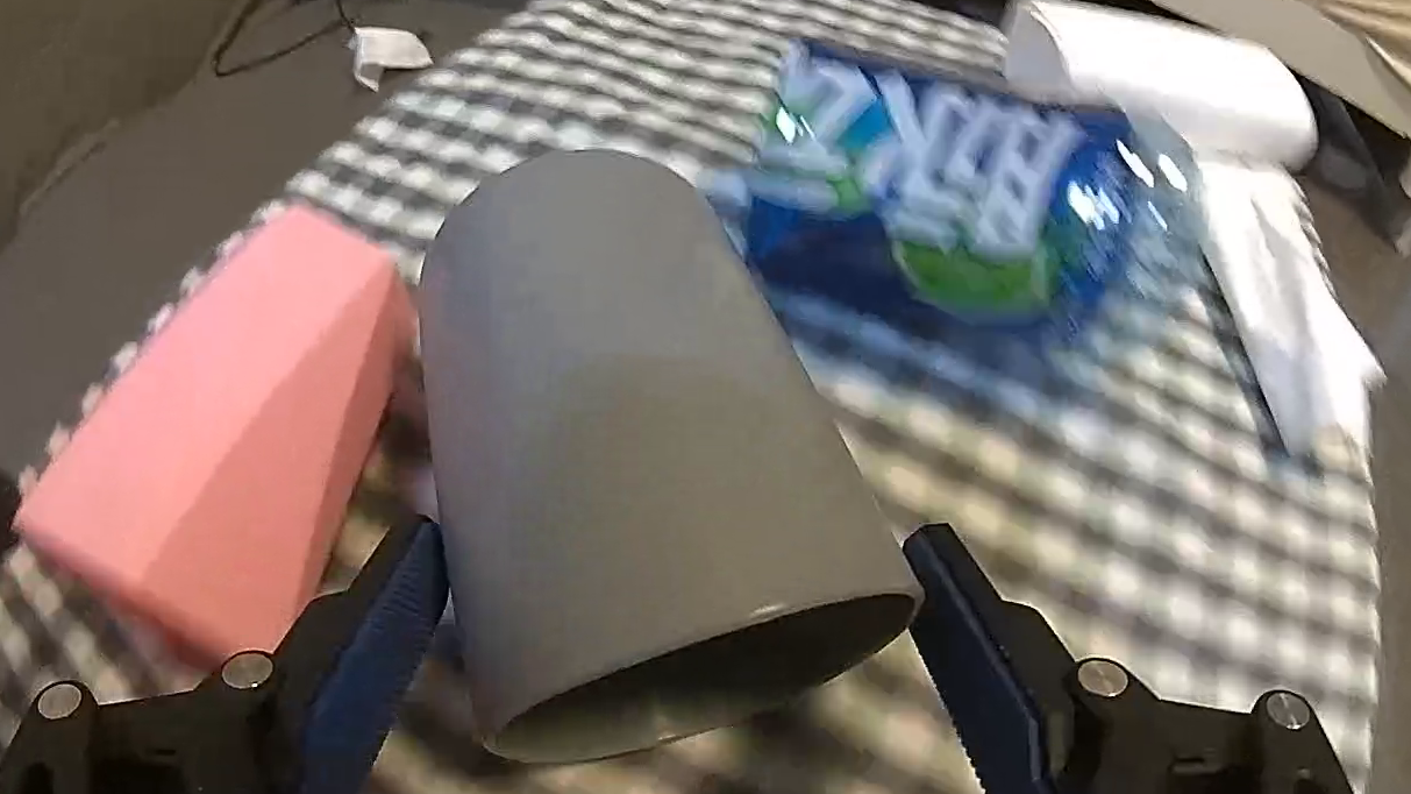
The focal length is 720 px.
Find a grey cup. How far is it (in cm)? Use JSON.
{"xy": [674, 550], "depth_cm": 8.2}
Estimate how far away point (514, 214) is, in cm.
12.6
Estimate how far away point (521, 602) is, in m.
0.085
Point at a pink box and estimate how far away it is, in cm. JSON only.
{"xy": [196, 497], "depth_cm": 10.1}
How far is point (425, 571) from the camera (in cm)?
10.0
